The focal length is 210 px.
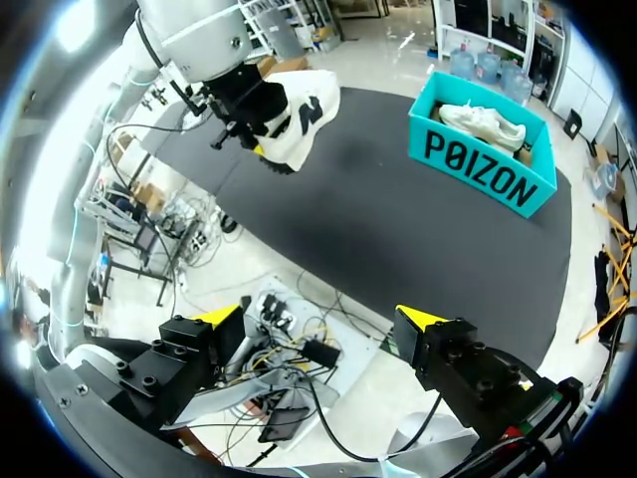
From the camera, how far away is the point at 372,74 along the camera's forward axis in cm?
190.5

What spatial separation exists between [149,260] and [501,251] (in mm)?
2352

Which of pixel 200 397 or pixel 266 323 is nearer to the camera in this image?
pixel 200 397

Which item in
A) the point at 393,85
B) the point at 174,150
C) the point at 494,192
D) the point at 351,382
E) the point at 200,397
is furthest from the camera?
the point at 393,85

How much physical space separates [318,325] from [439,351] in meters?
1.121

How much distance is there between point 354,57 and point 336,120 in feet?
8.681

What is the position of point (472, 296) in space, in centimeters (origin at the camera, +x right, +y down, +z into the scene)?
(34.5, 13.9, 37.2)

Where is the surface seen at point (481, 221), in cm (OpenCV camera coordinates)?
(40.3, -3.4, 41.5)

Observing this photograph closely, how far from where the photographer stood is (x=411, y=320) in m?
0.096

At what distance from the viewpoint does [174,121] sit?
4.515 feet

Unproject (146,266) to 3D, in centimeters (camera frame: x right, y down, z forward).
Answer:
(-165.0, 29.8, 148.9)

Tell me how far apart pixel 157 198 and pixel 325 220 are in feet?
8.768

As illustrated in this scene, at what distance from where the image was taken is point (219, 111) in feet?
0.769

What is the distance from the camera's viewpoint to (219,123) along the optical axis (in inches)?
37.97

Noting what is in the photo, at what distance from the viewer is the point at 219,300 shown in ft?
4.870

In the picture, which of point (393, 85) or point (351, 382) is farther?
point (393, 85)

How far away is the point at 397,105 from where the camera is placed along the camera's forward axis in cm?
61.7

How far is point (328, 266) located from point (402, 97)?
0.671m

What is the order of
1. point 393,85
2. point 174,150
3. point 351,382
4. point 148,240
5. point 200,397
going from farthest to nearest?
point 393,85, point 148,240, point 174,150, point 351,382, point 200,397

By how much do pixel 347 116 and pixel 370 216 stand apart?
407mm

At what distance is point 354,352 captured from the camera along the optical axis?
991 millimetres

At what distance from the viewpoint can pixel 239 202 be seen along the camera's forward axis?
67.7 centimetres

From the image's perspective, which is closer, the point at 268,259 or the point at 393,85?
the point at 268,259
